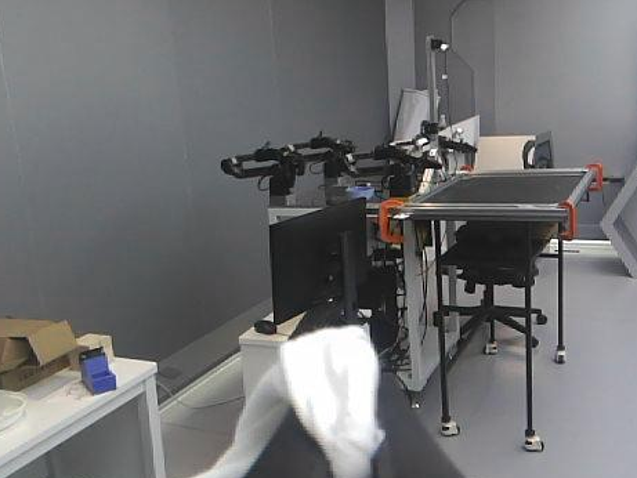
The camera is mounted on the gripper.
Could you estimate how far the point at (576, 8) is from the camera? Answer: 15.4ft.
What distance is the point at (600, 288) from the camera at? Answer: 14.3ft.
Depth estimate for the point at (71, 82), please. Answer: 8.7ft.
